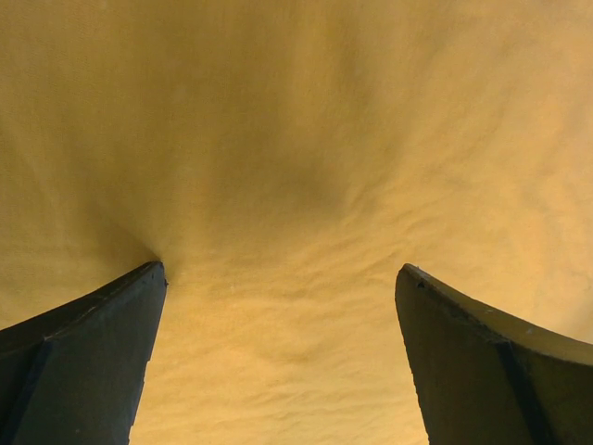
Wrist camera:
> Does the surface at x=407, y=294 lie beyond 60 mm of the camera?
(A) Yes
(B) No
A
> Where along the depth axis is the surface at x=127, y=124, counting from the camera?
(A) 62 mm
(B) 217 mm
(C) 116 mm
C
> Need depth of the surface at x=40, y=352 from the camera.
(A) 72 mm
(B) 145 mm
A
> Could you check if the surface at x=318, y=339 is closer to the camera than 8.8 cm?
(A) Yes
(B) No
B
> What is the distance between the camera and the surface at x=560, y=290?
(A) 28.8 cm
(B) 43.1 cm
A
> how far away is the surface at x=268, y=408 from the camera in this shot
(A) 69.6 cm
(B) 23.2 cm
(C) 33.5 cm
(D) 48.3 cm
B
